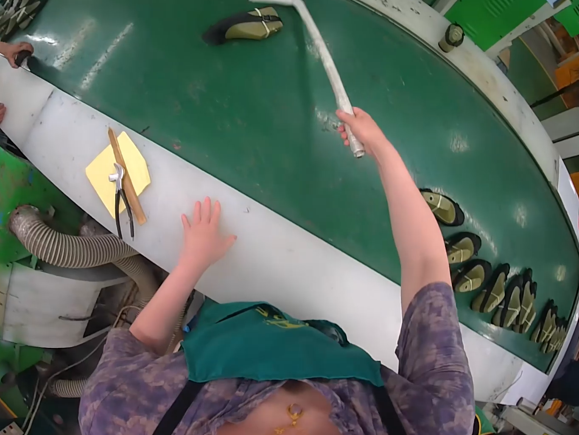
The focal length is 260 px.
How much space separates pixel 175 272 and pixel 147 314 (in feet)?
0.304

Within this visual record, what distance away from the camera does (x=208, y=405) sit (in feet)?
0.582

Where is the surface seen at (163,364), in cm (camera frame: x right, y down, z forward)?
(-12.8, 15.9, 22.0)

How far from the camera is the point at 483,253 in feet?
2.265

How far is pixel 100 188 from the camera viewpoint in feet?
1.671

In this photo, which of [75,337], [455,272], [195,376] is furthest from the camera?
[75,337]

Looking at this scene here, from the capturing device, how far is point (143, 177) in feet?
1.758

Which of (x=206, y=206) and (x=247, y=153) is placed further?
(x=247, y=153)

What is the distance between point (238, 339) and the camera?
1.011 ft

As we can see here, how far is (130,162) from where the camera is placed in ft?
1.739

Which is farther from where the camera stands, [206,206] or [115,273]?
[115,273]

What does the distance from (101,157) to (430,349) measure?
29.60 inches

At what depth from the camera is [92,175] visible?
1.671ft

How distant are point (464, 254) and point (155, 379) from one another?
0.748 metres

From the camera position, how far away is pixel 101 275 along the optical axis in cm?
86.1

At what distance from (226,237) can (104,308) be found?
104.1cm

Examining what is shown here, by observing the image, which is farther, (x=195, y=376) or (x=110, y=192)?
(x=110, y=192)

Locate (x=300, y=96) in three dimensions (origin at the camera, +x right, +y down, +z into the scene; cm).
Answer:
(3.7, -32.5, 65.1)

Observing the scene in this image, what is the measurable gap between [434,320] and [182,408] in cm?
28.1

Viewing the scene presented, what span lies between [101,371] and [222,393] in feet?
0.436

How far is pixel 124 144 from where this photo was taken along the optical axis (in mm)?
531

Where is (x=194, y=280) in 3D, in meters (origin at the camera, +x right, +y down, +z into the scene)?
(-0.164, 0.112, 0.427)

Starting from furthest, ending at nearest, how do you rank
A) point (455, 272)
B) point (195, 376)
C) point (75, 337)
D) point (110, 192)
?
point (75, 337), point (455, 272), point (110, 192), point (195, 376)
